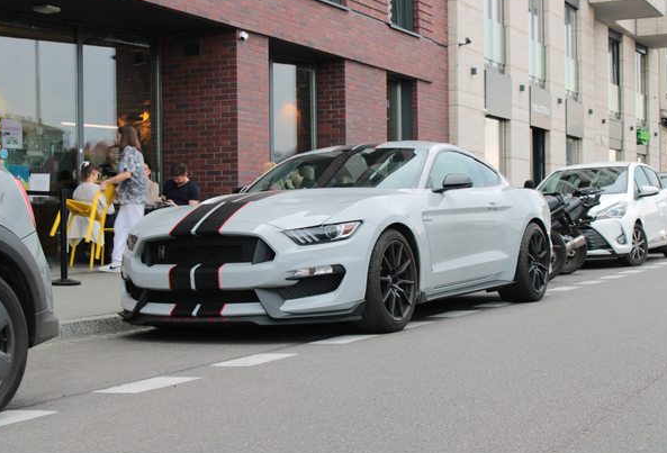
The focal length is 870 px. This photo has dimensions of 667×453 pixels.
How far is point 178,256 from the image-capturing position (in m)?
6.28

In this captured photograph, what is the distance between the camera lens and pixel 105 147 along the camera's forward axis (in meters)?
13.0

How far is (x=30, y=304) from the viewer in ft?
13.8

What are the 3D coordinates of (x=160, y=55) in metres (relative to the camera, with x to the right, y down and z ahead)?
(-2.73, -2.70, 13.73)

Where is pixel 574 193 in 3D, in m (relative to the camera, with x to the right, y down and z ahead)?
(3.48, -0.47, 12.62)

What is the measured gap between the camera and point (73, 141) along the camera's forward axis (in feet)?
40.9

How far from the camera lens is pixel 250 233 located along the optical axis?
5.95m

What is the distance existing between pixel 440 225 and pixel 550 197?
16.6 feet

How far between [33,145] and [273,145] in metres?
4.42

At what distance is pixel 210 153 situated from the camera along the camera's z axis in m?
13.4

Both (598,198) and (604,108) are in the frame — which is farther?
(604,108)

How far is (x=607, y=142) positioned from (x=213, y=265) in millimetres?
28427

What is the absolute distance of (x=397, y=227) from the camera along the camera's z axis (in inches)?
263

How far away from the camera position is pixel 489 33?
75.0 ft

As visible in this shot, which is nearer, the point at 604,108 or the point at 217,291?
the point at 217,291

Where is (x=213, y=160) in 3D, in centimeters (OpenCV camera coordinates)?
(-185, -102, 1339)

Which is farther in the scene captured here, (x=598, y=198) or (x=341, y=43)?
(x=341, y=43)

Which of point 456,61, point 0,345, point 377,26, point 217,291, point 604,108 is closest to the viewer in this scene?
point 0,345

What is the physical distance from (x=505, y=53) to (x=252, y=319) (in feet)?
63.4

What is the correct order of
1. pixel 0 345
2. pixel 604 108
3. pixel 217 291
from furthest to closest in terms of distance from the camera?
1. pixel 604 108
2. pixel 217 291
3. pixel 0 345

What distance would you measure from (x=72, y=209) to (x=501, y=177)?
5.73 m

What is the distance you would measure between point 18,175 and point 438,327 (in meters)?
7.27

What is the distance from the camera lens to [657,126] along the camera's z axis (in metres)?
38.3
